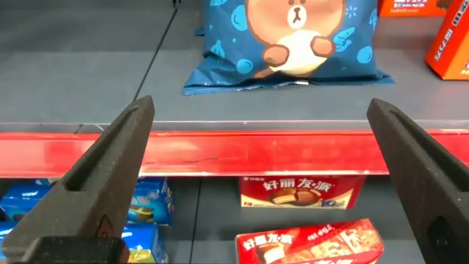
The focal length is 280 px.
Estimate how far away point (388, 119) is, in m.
0.11
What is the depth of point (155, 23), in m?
0.41
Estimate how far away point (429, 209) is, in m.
0.08
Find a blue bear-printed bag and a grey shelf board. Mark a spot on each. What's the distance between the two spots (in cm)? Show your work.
Blue bear-printed bag: at (291, 7), depth ≈ 23.3 cm
Grey shelf board: at (225, 220), depth ≈ 54.8 cm
Offset in the image plane ≈ 30.1 cm
Depth offset = 54.8 - 23.3 = 31.5 cm
Straight-line distance = √(offset in the image plane² + depth offset²) = √(30.1² + 31.5²) = 43.6 cm
